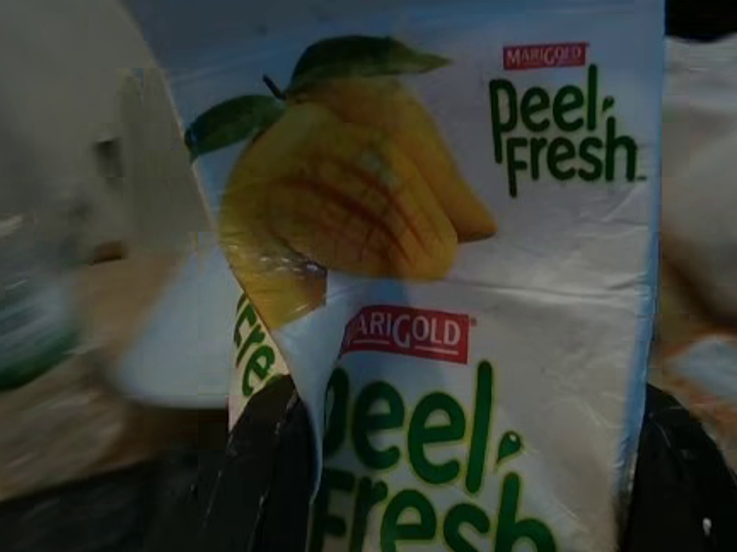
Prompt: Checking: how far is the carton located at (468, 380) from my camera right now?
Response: approximately 0.093 metres

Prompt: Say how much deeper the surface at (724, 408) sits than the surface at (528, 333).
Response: approximately 0.258 metres

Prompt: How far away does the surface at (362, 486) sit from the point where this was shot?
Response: approximately 0.096 metres

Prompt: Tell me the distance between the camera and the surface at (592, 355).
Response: approximately 0.086 metres

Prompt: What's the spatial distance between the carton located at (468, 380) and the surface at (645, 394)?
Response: approximately 0.023 metres

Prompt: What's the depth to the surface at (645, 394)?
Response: approximately 0.085 metres

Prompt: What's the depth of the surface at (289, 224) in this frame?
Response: approximately 0.094 metres

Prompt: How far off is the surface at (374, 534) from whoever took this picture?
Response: approximately 0.095 metres

